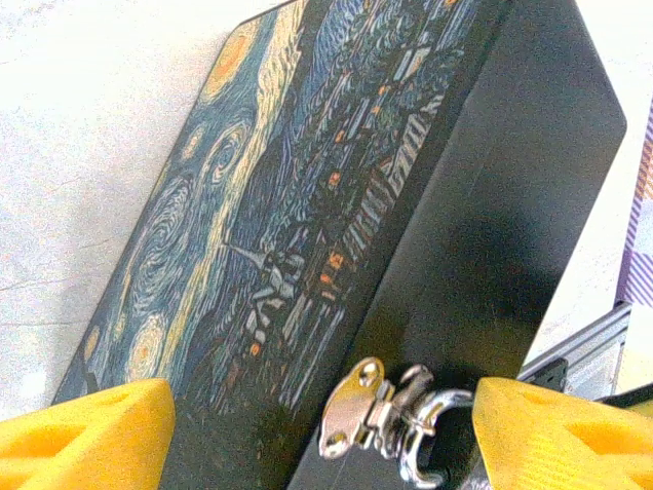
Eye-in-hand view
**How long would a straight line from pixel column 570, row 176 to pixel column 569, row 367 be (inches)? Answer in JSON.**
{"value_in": 23.4}

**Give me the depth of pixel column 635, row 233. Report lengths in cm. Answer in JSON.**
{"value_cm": 64.9}

